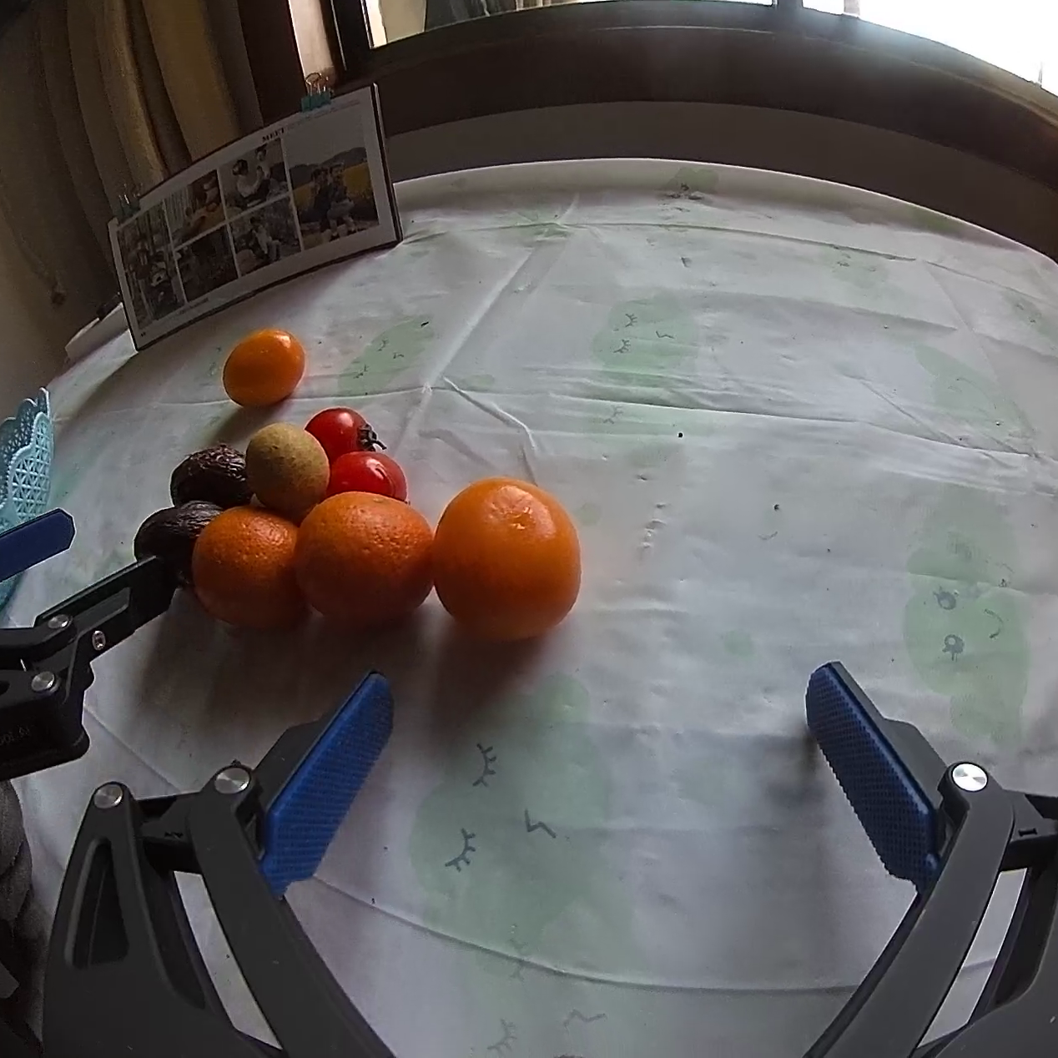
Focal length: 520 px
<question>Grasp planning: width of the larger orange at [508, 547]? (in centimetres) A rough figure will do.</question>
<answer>3</answer>
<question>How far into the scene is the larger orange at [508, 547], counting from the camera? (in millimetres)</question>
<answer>115</answer>
